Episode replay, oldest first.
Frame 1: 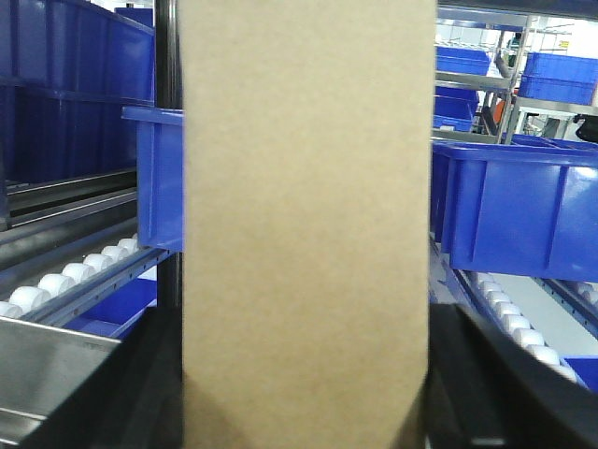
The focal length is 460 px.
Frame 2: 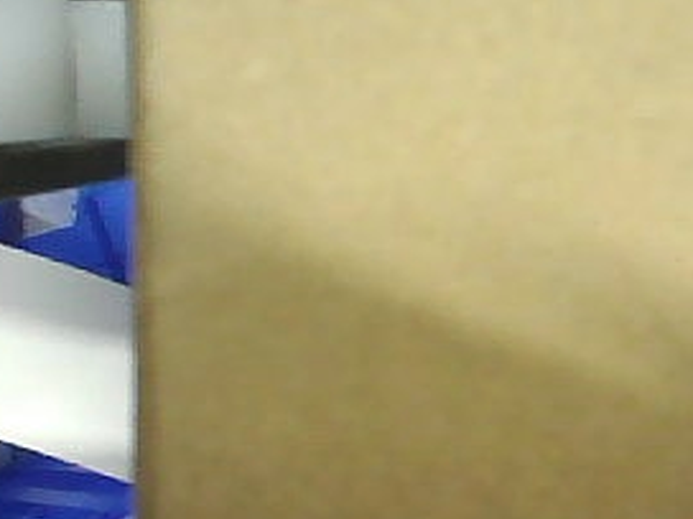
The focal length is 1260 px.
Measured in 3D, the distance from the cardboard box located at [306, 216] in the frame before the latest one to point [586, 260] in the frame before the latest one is 69.3 cm.
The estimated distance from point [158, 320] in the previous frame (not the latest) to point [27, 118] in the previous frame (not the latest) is 85.0 cm.
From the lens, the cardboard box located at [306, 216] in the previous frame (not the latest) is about 8.5 cm away.
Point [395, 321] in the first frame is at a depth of 8.7 cm.
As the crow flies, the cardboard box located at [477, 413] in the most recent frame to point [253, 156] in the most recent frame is 2.4 cm.
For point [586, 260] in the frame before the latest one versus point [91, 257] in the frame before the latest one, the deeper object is point [586, 260] in the frame before the latest one.
